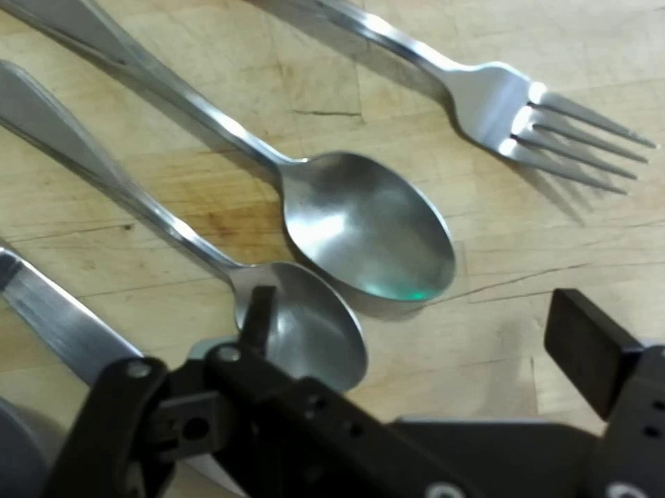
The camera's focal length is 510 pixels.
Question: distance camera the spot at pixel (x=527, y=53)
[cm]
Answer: Around 17.8 centimetres.

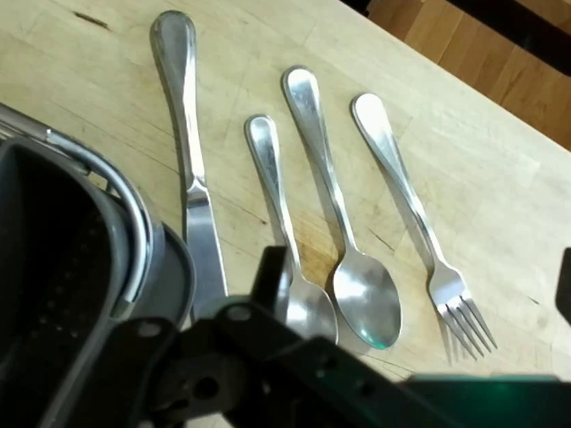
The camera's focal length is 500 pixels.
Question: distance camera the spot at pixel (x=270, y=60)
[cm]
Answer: Around 34.0 centimetres.

